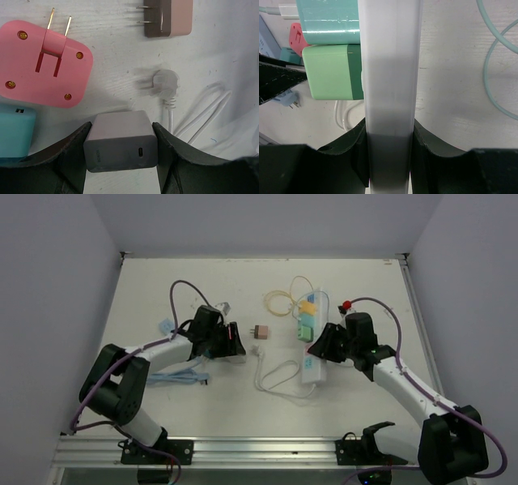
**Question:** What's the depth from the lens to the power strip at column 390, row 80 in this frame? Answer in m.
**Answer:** 0.09

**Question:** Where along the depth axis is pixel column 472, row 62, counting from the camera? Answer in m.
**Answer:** 0.18

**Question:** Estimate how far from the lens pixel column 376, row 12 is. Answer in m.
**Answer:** 0.07

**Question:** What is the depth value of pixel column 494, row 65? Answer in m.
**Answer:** 0.17

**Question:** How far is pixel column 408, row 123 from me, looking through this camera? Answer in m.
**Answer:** 0.10

